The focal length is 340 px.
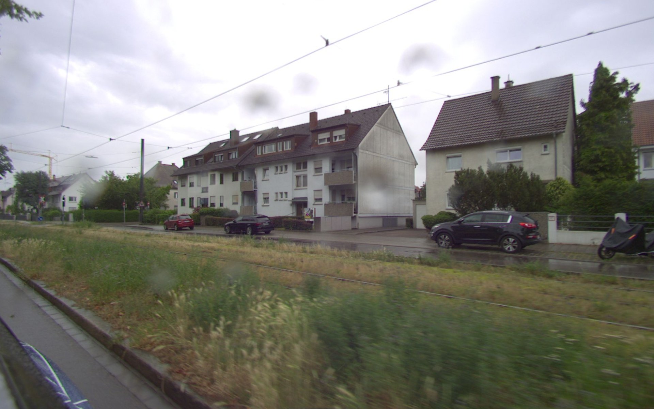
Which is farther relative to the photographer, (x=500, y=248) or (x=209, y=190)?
(x=209, y=190)

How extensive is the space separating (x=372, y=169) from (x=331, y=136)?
16.3 feet

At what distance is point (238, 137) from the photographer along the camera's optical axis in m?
46.7

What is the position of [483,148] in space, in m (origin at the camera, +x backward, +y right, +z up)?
(-22.96, 10.91, 3.62)

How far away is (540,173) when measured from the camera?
68.1 feet

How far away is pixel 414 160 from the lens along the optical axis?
37.9 metres

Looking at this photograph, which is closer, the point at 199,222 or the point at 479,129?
the point at 479,129

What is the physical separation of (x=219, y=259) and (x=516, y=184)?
14.6m

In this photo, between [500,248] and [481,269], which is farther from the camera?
[500,248]

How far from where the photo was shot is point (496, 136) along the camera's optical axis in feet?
73.9

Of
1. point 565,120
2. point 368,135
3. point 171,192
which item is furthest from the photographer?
point 171,192

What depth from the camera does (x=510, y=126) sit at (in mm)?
22825

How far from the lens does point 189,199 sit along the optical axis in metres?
46.6

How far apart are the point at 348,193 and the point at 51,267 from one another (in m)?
25.1

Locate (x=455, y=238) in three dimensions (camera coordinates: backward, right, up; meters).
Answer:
(-14.75, 5.81, -1.48)

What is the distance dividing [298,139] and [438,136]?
15.2m

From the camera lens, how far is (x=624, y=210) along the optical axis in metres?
14.8

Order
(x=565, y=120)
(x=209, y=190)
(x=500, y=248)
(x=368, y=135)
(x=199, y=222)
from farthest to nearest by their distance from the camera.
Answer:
(x=209, y=190) > (x=199, y=222) > (x=368, y=135) > (x=565, y=120) > (x=500, y=248)

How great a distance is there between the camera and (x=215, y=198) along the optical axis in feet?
140

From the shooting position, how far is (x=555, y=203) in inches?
701

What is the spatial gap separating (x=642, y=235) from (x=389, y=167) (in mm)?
23367

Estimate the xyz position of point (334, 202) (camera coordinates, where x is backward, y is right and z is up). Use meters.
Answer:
(-32.37, 1.20, 0.08)

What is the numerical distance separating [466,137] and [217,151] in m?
36.9
